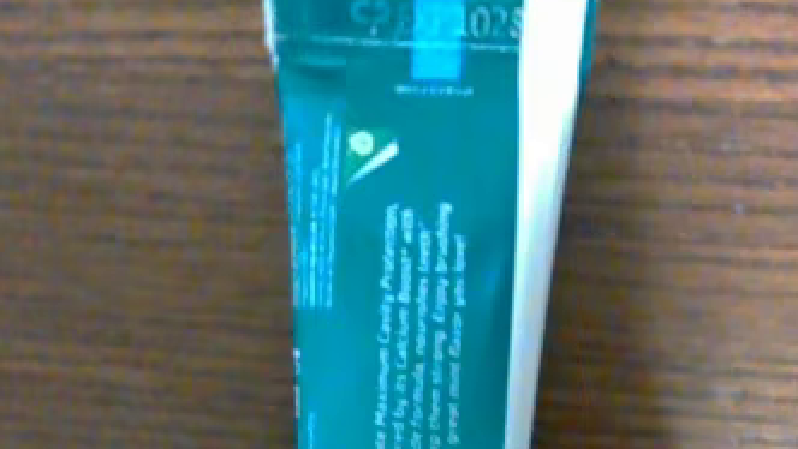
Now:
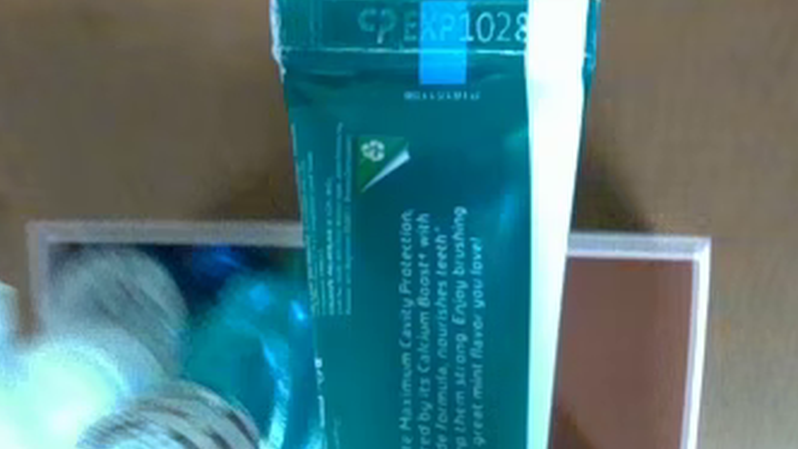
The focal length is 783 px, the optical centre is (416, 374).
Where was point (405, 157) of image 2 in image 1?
moved
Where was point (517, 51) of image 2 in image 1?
moved
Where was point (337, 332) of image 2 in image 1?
moved
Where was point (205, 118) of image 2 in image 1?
out of view
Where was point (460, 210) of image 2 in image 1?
moved
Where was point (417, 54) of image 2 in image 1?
moved
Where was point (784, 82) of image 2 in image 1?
out of view
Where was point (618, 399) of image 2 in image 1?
out of view
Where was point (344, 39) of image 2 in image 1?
moved
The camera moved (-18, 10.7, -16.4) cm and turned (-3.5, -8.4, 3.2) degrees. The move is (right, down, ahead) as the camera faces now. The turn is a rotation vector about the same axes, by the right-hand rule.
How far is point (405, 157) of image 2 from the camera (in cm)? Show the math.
Same point in image 1: it moved, so can't triangulate
Estimated depth ≈ 7.6 cm
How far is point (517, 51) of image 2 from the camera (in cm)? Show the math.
Same point in image 1: it moved, so can't triangulate
Estimated depth ≈ 7.6 cm
